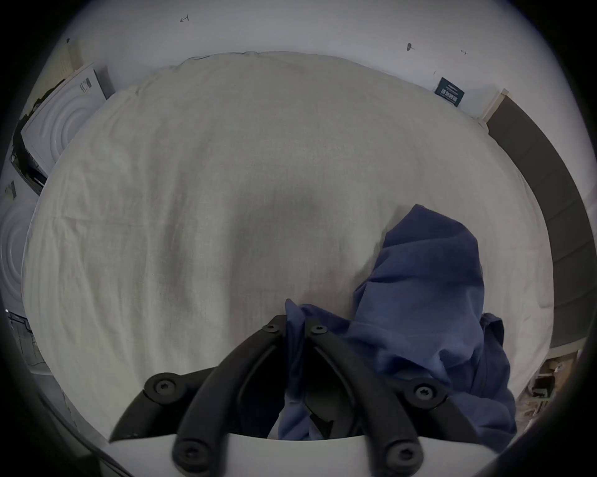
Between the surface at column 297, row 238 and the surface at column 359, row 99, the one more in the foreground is the surface at column 297, row 238.
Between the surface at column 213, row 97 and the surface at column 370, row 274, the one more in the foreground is the surface at column 370, row 274.
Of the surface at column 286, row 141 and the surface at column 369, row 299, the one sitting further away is the surface at column 286, row 141.
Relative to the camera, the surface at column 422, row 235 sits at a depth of 4.4 in.
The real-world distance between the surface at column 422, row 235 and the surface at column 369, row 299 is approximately 2.5 in.
